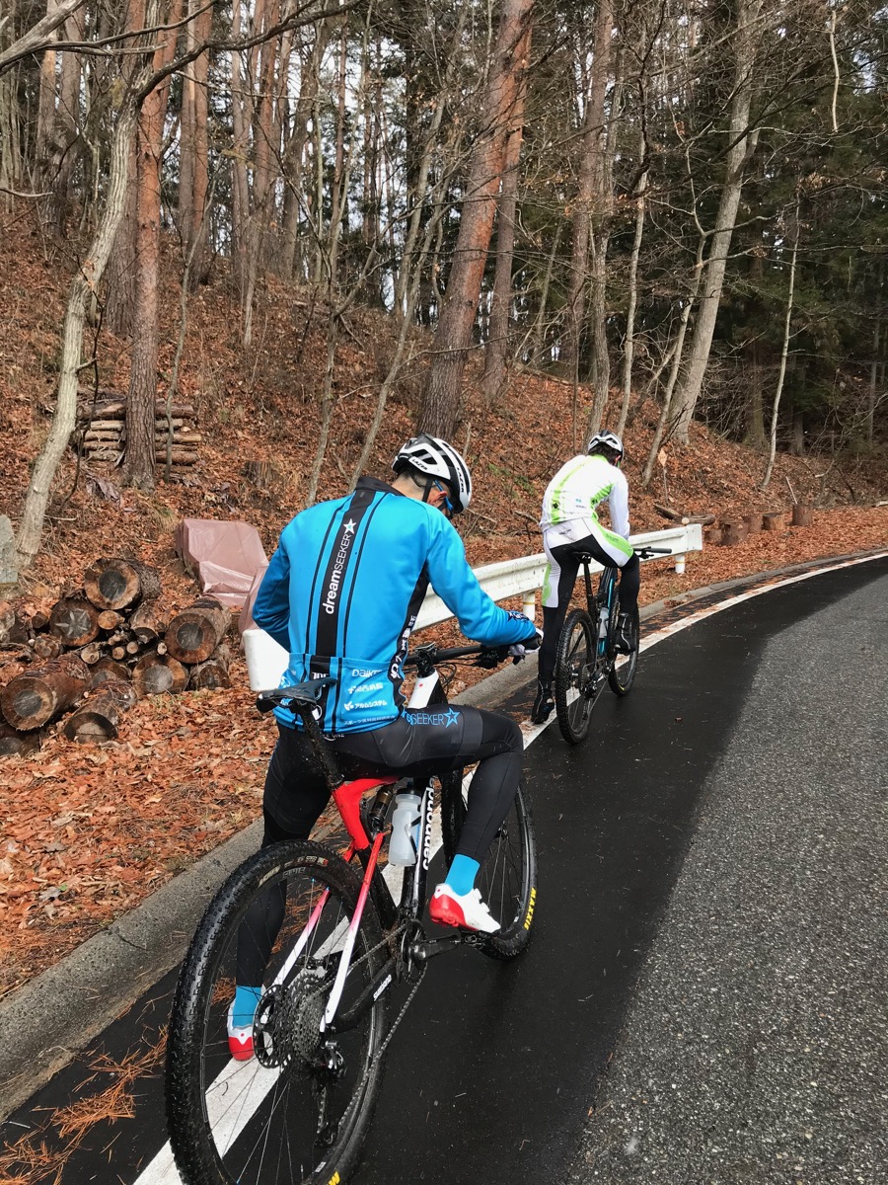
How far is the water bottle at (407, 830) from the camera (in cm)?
278.1
